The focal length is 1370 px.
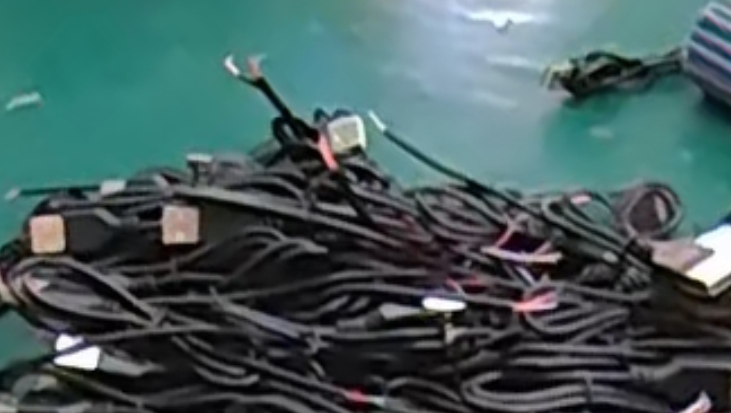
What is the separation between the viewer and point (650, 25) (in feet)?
2.21

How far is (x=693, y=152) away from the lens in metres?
0.57

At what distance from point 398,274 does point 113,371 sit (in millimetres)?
91

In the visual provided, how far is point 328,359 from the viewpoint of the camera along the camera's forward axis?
1.319 feet

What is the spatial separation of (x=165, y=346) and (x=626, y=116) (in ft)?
0.88

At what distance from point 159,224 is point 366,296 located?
0.07 metres

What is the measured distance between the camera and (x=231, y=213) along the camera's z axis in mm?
434

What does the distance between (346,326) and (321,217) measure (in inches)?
1.52

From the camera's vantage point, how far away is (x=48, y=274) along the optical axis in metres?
0.42

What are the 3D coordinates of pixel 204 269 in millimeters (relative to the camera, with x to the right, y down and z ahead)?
(-50, 20, 423)

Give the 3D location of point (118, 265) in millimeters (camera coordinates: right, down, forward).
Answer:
(-79, 19, 437)

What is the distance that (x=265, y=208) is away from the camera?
430mm

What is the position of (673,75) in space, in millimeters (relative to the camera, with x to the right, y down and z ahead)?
(132, -57, 602)

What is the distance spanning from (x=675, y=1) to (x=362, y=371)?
1.163ft

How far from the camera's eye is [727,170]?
56.2cm

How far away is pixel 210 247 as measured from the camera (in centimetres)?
42.4

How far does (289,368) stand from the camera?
404 mm
